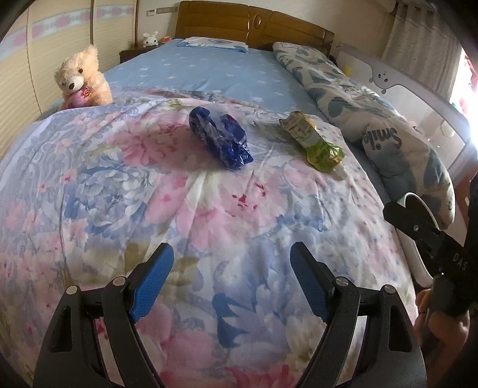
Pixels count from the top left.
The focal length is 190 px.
- Tell me the width of the crumpled blue wrapper at (219, 138) in the real world. I need it in meters. Digits only.
= 0.047
- how far between the floral quilt at (185, 214) and the rolled blue-and-white duvet at (373, 113)
I need it in meters. Digits only.
= 0.594
- How far off is the rolled blue-and-white duvet at (373, 113) from whoever took this picture, in meters? Digits only.
= 0.395
- How far is it from the green drink pouch at (313, 140) over to the crumpled blue wrapper at (219, 138), in meters? Digits only.
= 0.157
